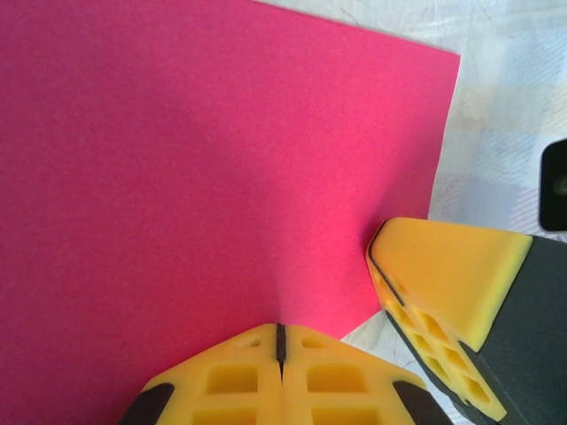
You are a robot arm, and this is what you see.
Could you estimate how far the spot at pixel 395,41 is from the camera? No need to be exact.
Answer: Around 4 in
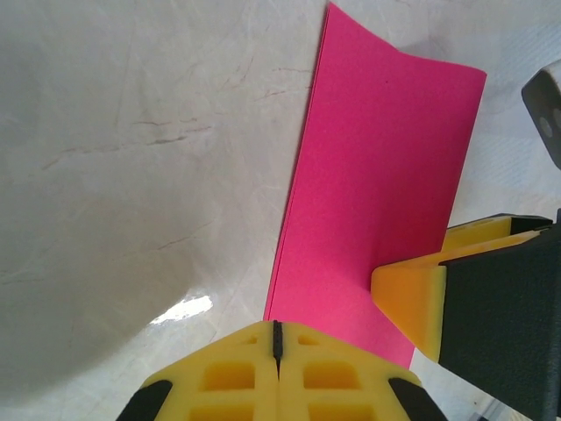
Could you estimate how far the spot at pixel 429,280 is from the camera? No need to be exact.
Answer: Around 5 in
